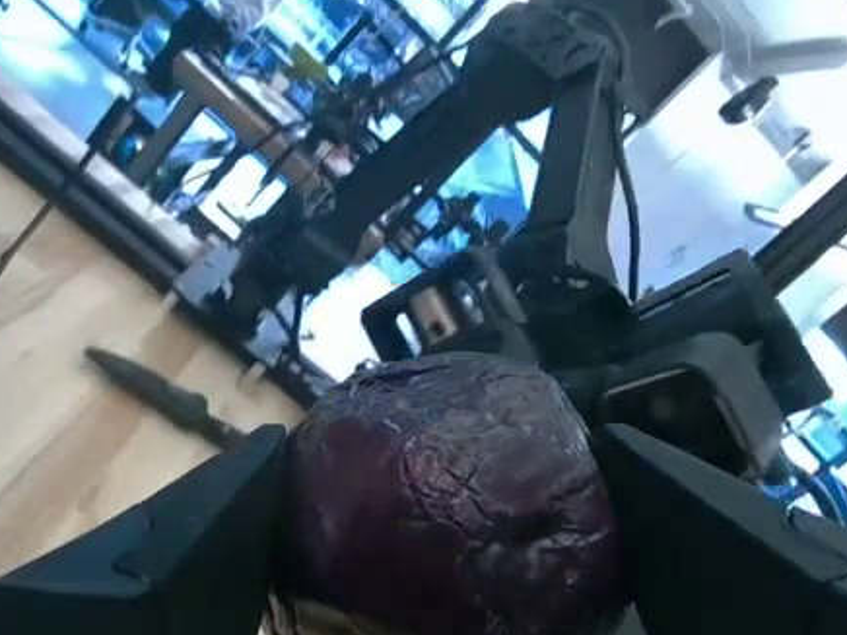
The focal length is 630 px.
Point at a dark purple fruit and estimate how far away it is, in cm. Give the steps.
Position in the image: (453, 498)
Edge pixels: (284, 520), (614, 520)
Span in pixels = 614 - 284 = 330 px
Actual span ~ 4.8 cm
Depth = focal length * actual span / span in pixels = 630 * 4.8 / 330 = 9.2 cm
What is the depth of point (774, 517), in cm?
7.1
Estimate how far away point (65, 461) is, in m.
0.375
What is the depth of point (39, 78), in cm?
293.7
